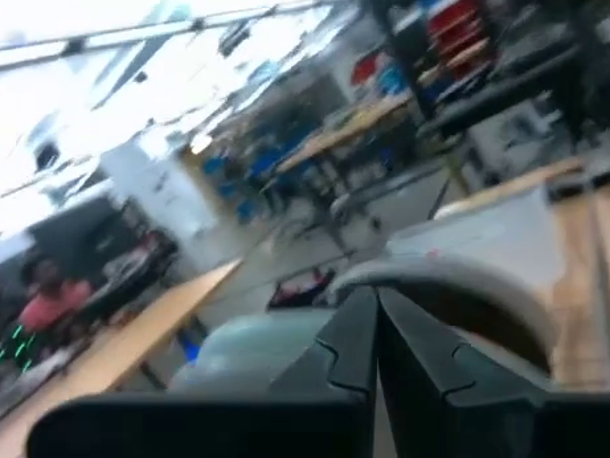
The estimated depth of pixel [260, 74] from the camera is 166.8 in.
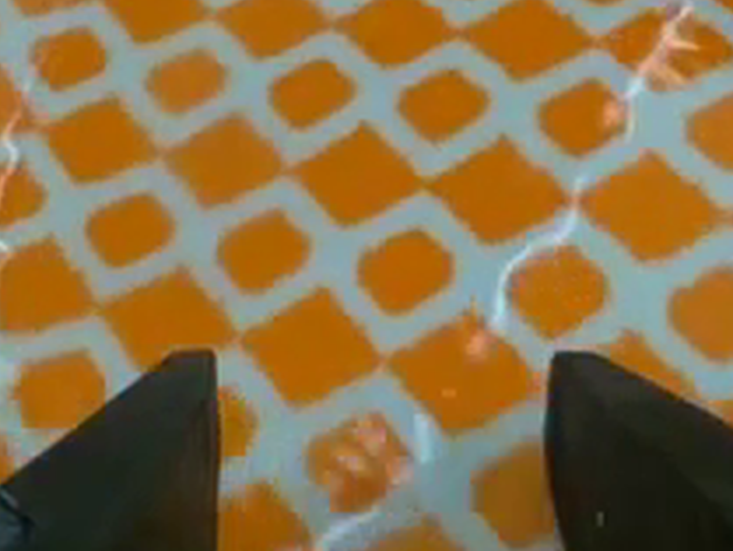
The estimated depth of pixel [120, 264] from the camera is 5.6 in.
